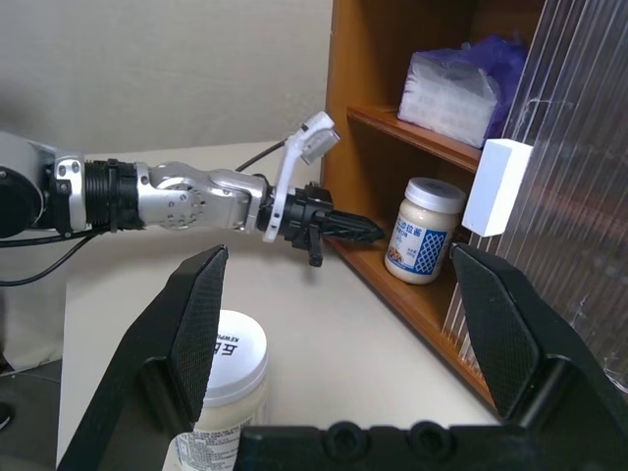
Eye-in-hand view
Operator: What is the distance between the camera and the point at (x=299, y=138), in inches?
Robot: 13.5
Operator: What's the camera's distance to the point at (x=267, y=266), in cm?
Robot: 42.0
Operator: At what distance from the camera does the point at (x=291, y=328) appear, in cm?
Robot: 34.1
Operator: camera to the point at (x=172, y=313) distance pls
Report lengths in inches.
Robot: 2.9
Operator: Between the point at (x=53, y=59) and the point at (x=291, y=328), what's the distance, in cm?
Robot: 86.1
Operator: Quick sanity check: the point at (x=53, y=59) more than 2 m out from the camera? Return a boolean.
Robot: false
